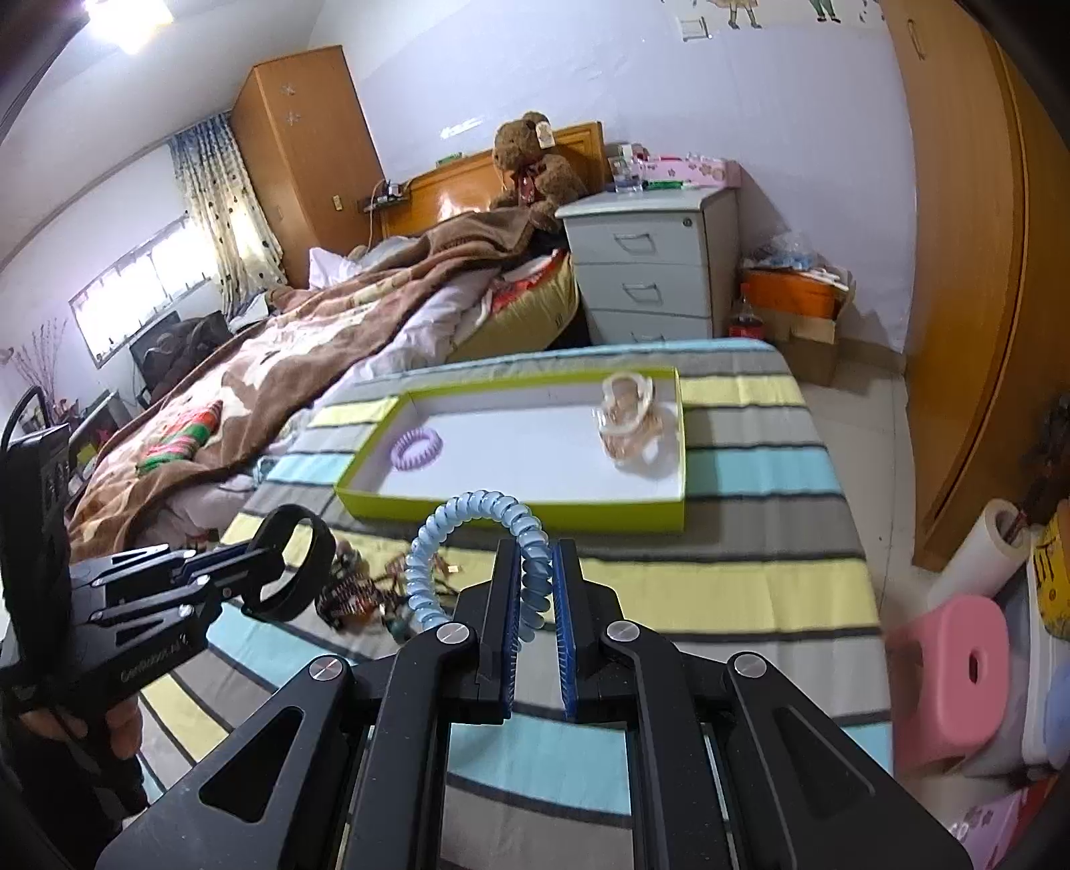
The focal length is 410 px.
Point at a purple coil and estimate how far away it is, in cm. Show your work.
Pixel: (402, 457)
Edge pixels: (390, 461), (440, 436)
Size in the image = sqrt((440 - 390)^2 + (461 - 436)^2) = 56 px
Physical size ≈ 5.4 cm
Depth = focal length * physical size / size in the image = 410 * 5.4 / 56 = 39.5 cm
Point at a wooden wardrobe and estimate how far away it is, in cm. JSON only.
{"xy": [306, 185], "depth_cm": 163.4}
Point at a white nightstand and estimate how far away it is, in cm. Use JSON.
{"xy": [655, 257], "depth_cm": 91.9}
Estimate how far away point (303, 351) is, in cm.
101.2
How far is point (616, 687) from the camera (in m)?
0.064
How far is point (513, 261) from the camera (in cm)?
109.1
